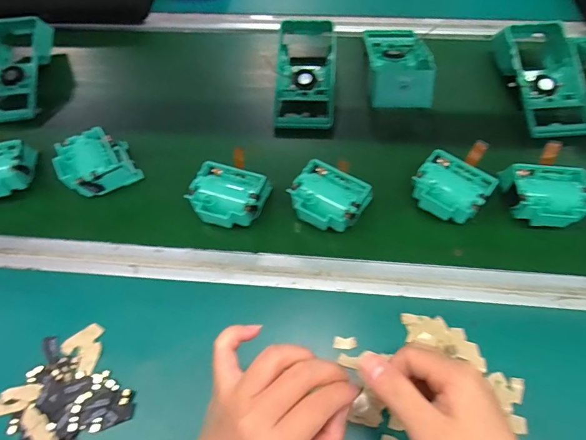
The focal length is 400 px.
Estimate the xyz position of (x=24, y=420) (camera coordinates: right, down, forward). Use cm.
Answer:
(-23.4, 17.5, 34.6)

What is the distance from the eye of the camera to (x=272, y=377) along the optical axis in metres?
0.267

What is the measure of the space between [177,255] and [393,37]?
0.461 metres

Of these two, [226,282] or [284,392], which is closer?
[284,392]

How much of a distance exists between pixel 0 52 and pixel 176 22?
0.937 feet

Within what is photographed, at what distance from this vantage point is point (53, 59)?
65.5 cm

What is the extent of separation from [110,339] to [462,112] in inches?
20.29

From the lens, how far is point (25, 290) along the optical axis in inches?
17.84

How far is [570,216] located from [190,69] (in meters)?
0.697

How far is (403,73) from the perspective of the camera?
1.666 feet

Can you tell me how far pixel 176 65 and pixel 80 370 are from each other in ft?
2.033

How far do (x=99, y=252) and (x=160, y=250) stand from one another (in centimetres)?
6.7

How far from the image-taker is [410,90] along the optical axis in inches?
20.07

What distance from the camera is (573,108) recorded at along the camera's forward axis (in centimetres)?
51.4

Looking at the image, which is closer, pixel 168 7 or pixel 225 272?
pixel 225 272

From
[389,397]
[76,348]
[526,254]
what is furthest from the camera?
[526,254]

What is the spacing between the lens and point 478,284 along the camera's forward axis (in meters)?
0.404

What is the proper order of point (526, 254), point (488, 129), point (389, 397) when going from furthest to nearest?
point (488, 129) > point (526, 254) > point (389, 397)

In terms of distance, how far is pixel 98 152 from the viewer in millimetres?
469

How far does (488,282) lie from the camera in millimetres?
405

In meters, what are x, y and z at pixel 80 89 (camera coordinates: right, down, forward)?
(-0.337, -0.208, 0.629)

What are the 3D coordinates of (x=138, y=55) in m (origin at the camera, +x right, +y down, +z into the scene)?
(-0.296, -0.315, 0.758)
